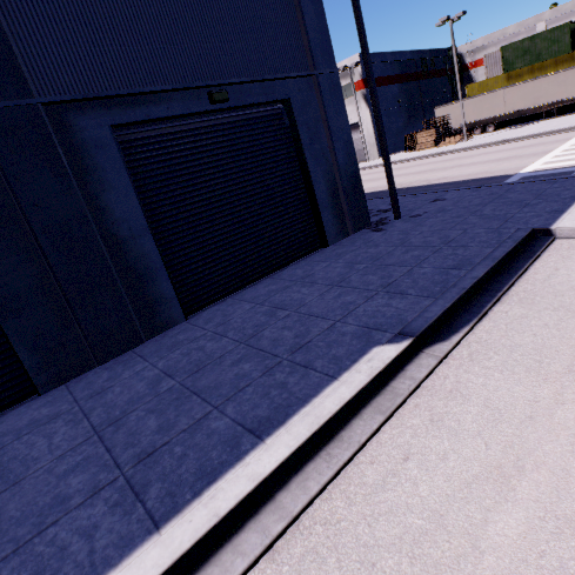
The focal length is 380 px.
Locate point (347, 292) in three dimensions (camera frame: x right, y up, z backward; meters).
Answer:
(1.26, -0.08, -7.71)

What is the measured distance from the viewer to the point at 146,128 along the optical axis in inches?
335

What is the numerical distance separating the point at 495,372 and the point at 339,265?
533cm

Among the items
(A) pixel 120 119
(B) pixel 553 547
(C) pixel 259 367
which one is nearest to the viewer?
(B) pixel 553 547

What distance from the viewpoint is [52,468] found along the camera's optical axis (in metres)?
5.14

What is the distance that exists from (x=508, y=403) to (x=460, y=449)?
2.82 feet

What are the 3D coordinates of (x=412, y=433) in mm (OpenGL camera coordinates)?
(1391, -1601, -4152)

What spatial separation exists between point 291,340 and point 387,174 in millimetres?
7747

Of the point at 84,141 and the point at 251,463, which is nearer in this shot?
the point at 251,463

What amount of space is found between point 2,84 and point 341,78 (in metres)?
41.3

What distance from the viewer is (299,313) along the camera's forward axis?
7422mm

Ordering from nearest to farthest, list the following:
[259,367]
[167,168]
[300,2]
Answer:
[259,367] → [167,168] → [300,2]

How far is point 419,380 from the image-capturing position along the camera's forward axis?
481cm

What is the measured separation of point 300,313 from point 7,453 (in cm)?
491

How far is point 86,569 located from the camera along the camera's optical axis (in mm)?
3581

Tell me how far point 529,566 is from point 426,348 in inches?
116

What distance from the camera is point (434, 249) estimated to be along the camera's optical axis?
856cm

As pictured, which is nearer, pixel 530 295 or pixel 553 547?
pixel 553 547

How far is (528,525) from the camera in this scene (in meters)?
2.94

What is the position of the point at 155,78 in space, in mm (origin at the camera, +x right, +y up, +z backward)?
(-2813, 4534, -8127)

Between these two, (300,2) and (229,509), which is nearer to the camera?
(229,509)

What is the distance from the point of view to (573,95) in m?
31.1

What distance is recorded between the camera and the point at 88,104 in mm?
7439
